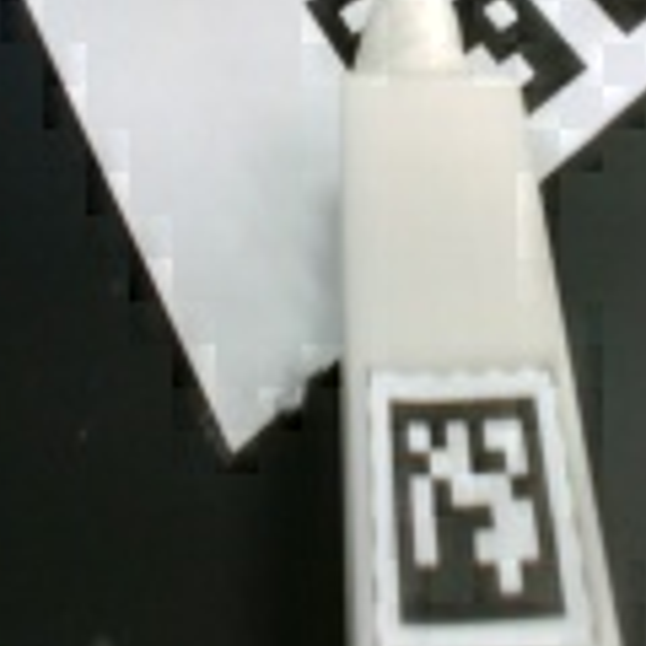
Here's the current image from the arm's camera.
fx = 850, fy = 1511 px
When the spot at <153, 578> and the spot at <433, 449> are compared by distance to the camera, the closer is the spot at <433, 449>.
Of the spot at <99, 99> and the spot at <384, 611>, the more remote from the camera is the spot at <99, 99>.
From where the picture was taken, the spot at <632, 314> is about 16 cm away.
